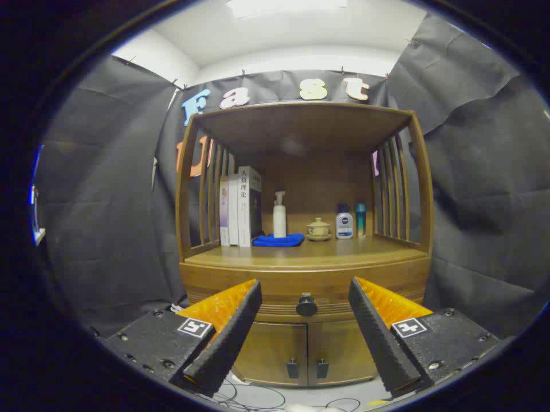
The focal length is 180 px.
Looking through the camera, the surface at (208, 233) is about 50.1 cm away.
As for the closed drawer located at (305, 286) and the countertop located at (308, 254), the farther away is the countertop.
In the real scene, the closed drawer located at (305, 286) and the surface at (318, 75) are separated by 160.8 cm, point to point.
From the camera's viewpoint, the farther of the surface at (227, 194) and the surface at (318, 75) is the surface at (318, 75).
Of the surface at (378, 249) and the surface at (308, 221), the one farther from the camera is the surface at (308, 221).
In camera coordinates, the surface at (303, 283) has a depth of 30.5 cm.
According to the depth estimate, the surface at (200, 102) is 108.5 cm from the camera.
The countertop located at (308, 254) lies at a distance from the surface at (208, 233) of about 28.5 cm.
